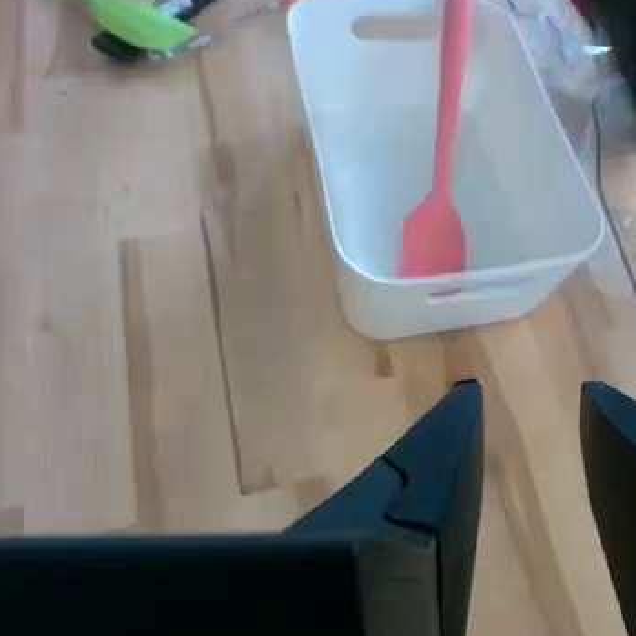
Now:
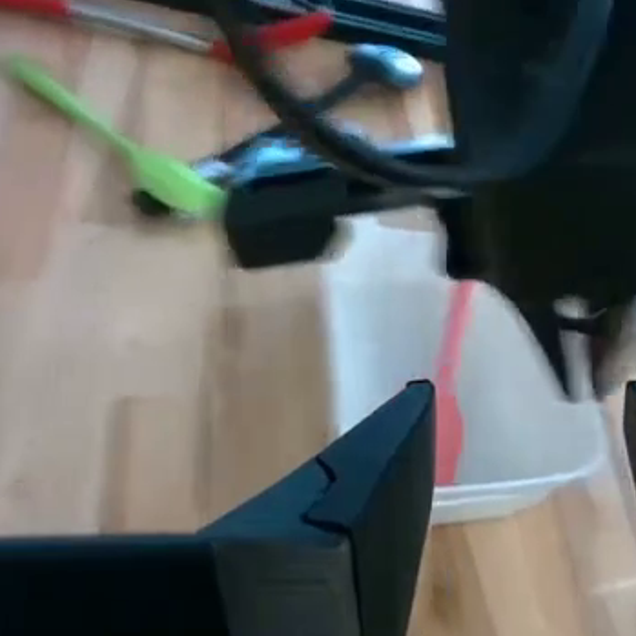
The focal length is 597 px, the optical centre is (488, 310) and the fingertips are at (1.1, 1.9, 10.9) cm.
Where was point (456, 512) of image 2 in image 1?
[468, 313]
